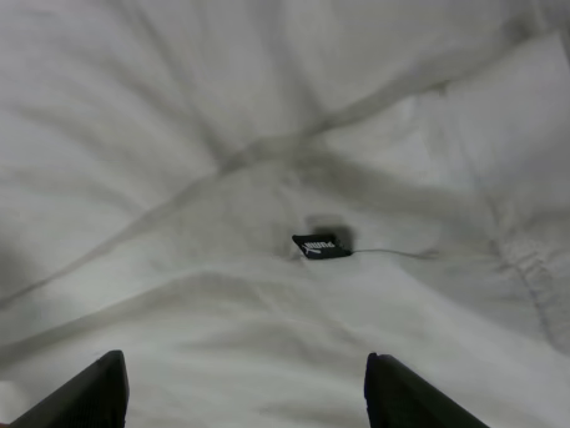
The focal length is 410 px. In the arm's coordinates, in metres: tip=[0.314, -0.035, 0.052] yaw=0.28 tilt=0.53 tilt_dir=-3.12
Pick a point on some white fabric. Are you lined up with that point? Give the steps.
White fabric: at (80, 166)
Going straight down, the gripper lands at: (342, 275)
Offset right in the picture ≈ -0.142 m
Offset up in the picture ≈ 0.027 m
Picture right, in the arm's axes = (cos(yaw), sin(yaw)) = (cos(0.28), sin(0.28)) = (0.961, 0.276)
Picture up, in the arm's axes = (-sin(yaw), cos(yaw)) = (-0.276, 0.961)
Move = offset right × picture right + offset up × picture up = -0.142 × (0.961, 0.276) + 0.027 × (-0.276, 0.961) = (-0.144, -0.013) m
Goal = tip + move = (0.314, -0.035) + (-0.144, -0.013) = (0.170, -0.048) m
Length of the move = √((-0.144)² + (-0.013)²) = 0.145 m
Lined up (within 0.02 m)? 0.145 ≥ 0.02, so no
